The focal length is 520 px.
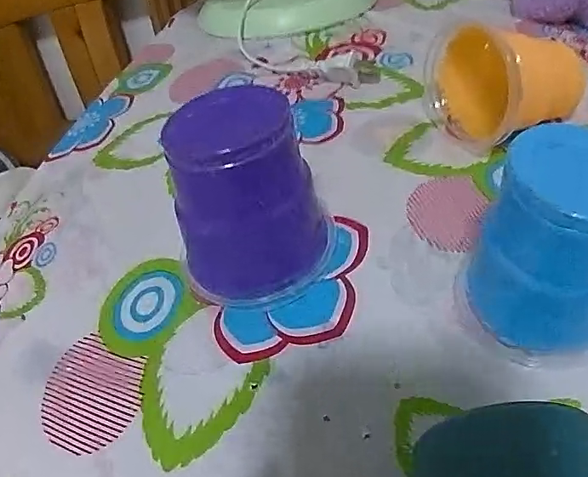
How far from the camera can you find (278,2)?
44.6 centimetres

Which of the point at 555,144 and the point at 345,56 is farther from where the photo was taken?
the point at 345,56

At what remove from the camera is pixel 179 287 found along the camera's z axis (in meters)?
0.25

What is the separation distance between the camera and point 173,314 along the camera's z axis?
24.3 cm

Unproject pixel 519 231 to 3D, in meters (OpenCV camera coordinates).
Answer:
(0.075, -0.004, 0.164)

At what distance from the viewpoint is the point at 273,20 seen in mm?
438

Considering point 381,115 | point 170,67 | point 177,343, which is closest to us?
point 177,343

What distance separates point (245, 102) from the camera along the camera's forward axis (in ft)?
0.69

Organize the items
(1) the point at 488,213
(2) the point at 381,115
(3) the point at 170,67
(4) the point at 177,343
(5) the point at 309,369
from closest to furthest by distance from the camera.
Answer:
(1) the point at 488,213 < (5) the point at 309,369 < (4) the point at 177,343 < (2) the point at 381,115 < (3) the point at 170,67

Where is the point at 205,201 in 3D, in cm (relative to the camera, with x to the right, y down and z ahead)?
(-3.5, -1.5, 20.4)

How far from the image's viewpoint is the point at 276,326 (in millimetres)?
228

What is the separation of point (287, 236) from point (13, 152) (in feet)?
2.67

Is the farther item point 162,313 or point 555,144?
point 162,313

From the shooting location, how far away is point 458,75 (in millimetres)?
305

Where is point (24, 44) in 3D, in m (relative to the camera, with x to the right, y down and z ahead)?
(-0.414, -0.301, 0.673)

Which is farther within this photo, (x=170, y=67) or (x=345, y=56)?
(x=170, y=67)

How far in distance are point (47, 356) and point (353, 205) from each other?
17.6 cm

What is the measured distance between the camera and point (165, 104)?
0.39 meters

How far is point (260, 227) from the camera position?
21.2cm

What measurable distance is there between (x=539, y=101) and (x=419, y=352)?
16.2 cm

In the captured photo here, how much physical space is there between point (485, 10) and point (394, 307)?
1.184 ft

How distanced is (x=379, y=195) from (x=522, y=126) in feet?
0.32

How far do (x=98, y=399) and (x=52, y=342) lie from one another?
50mm
